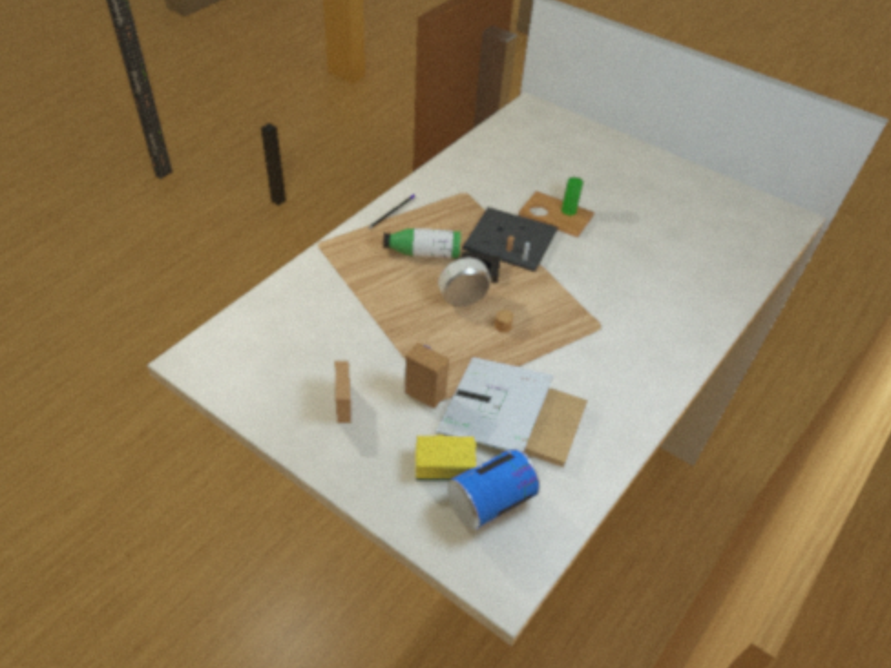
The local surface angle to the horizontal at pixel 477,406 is 9 degrees.
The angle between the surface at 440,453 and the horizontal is 0 degrees.
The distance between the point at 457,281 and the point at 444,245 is 12.7 centimeters.
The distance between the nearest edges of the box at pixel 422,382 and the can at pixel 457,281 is 16.2 centimeters.
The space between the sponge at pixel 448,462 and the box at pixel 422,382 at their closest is 7.4 centimeters.
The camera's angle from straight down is 44 degrees.
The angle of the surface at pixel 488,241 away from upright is 89 degrees.
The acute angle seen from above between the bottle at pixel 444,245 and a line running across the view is 2 degrees.
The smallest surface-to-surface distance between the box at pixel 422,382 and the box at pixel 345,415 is 8.3 centimeters.
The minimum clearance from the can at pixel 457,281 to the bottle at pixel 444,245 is 7.5 centimeters.
